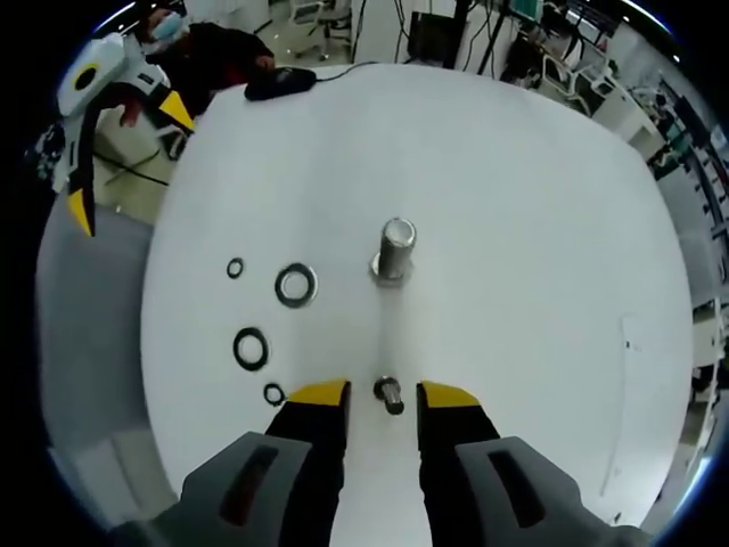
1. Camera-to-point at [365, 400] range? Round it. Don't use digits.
six inches
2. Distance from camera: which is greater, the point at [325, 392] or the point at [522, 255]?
the point at [522, 255]
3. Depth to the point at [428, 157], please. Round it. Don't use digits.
nine inches
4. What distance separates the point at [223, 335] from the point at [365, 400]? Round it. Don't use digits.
five inches
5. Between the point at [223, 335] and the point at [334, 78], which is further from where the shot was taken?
the point at [334, 78]
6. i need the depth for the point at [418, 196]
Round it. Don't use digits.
eight inches
